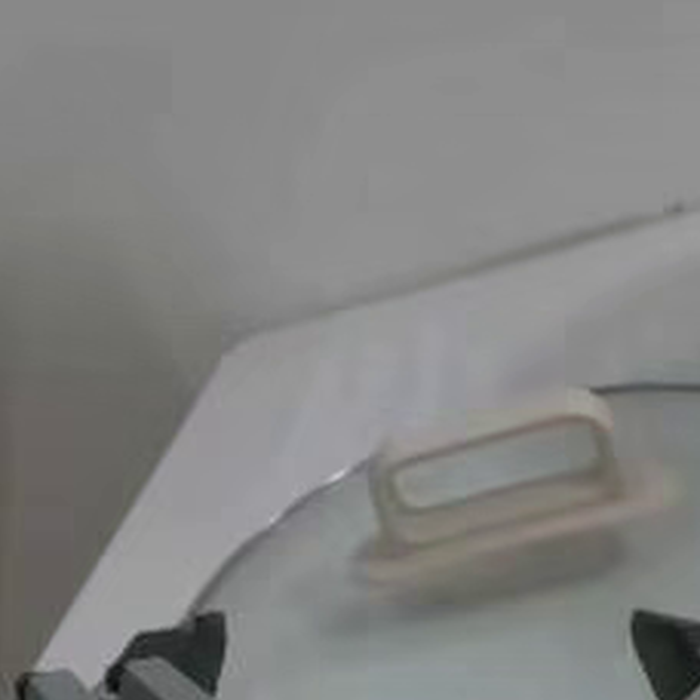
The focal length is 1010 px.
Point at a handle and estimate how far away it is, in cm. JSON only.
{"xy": [569, 483], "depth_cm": 35.2}
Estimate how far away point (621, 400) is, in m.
0.472
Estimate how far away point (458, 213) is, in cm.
71.4
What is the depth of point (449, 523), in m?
0.352
